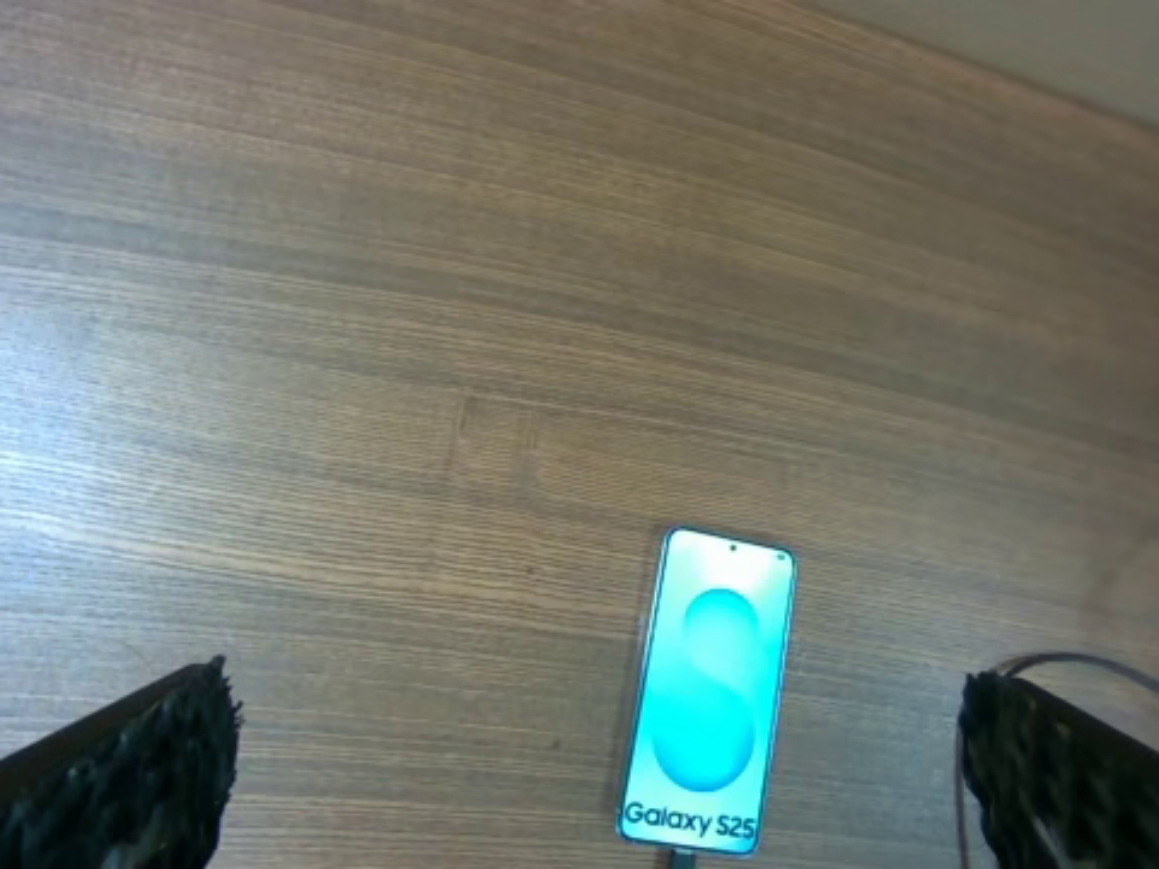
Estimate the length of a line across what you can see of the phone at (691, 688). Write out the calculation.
Physical span ≈ 6.8 cm
Opposite edges: (641, 682), (778, 701)
Span in pixels = √((778 - 641)² + (701 - 682)²) = 138 px
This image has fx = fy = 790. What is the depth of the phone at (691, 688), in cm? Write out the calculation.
Distance from the camera = focal length · physical span / span in pixels = 790 · 6.8 / 138 = 38.9 cm
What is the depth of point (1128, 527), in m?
0.47
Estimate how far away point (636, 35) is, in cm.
44.0
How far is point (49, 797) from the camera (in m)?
0.07
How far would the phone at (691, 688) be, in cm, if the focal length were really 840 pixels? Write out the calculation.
Distance from the camera = focal length · physical span / span in pixels = 840 · 6.8 / 138 = 41.4 cm
